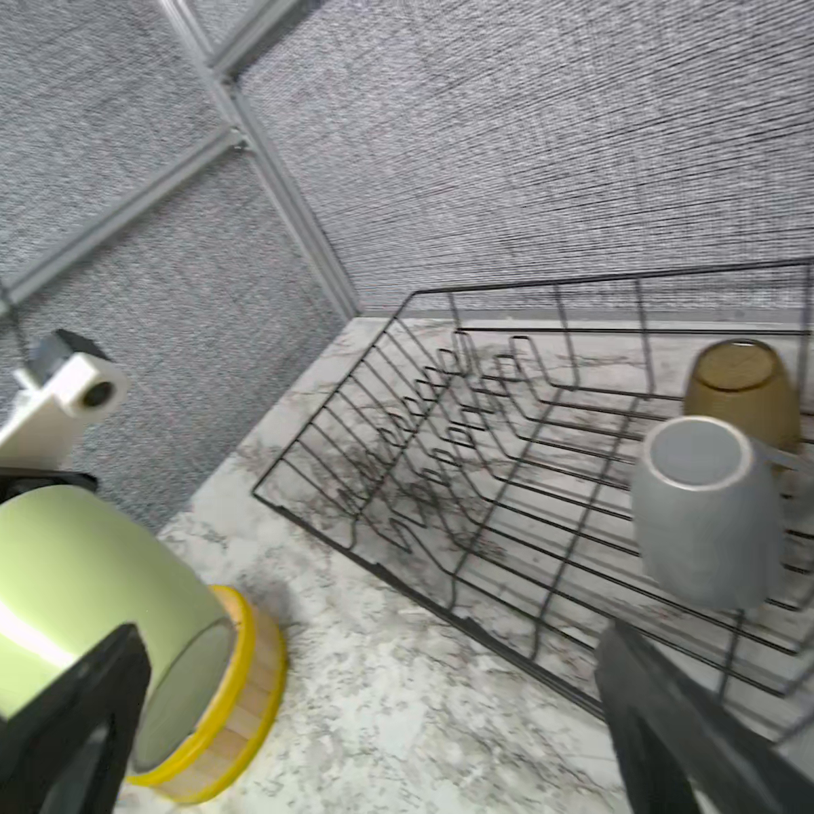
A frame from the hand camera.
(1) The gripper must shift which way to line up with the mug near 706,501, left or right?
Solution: right
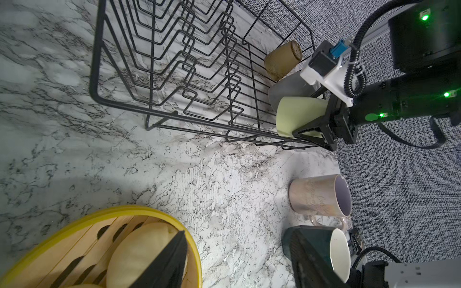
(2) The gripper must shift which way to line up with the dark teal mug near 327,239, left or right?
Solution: right
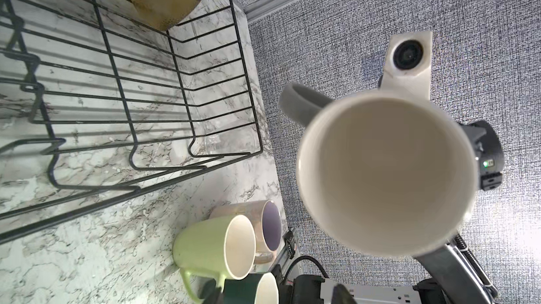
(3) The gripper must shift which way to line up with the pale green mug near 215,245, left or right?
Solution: left
